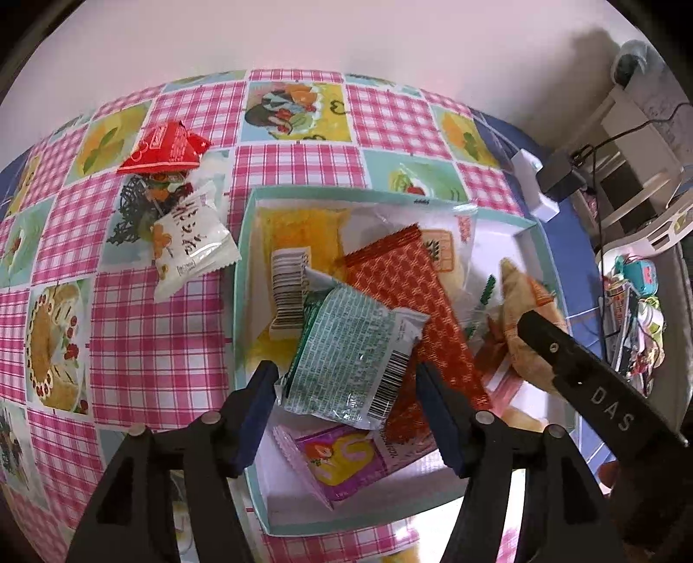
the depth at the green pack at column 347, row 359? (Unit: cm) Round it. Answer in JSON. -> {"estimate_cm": 12}
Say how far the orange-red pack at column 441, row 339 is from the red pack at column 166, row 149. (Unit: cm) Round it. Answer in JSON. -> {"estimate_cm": 23}
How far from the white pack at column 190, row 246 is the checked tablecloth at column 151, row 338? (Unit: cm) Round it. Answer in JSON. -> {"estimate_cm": 7}
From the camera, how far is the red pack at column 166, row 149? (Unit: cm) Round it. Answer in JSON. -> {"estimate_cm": 15}
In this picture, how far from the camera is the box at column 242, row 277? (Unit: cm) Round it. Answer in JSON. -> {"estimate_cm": 16}
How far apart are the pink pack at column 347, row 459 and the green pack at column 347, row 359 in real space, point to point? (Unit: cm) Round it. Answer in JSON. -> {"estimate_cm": 7}
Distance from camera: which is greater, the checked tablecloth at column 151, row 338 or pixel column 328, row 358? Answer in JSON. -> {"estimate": "checked tablecloth at column 151, row 338"}
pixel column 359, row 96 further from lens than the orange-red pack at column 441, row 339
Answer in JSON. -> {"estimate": true}
